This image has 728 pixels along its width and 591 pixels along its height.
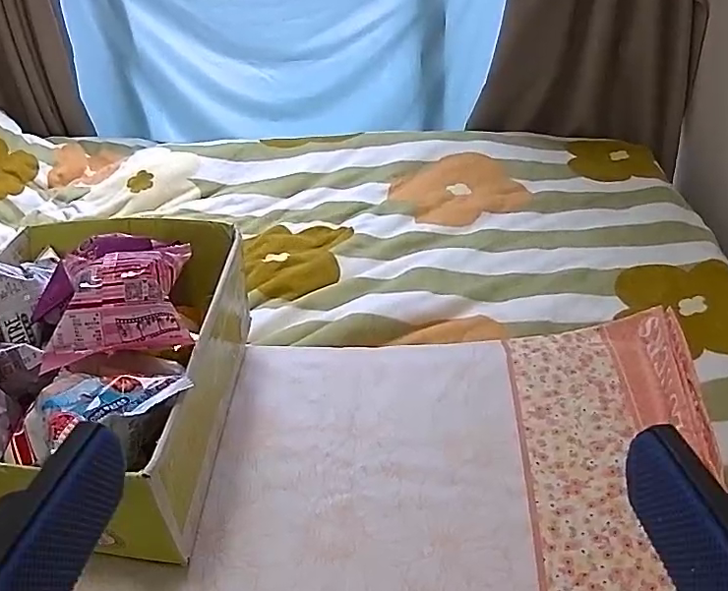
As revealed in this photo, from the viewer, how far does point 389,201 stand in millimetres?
1110

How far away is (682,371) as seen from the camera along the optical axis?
1.511ft

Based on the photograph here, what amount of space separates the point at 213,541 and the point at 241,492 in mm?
47

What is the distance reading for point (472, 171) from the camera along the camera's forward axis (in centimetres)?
117.9

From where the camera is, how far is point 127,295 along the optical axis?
0.421 m

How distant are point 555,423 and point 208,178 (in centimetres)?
94.8

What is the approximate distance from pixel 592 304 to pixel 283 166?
2.303 ft

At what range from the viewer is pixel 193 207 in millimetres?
1132

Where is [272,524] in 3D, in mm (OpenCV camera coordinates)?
(-67, 168, 418)

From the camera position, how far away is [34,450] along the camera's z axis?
0.341 meters

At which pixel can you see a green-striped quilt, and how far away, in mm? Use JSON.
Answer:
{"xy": [465, 228], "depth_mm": 1023}

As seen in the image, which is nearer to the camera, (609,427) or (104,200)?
(609,427)

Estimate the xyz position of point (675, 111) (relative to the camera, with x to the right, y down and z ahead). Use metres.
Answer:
(0.760, -0.440, 1.288)

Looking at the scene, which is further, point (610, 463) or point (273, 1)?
point (273, 1)

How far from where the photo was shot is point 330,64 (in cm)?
150.4

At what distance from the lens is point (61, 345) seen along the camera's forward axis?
0.396 m

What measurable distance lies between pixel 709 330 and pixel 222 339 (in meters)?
0.663

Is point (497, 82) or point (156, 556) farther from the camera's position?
point (497, 82)

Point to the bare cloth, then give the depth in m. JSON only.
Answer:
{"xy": [369, 523], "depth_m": 0.416}
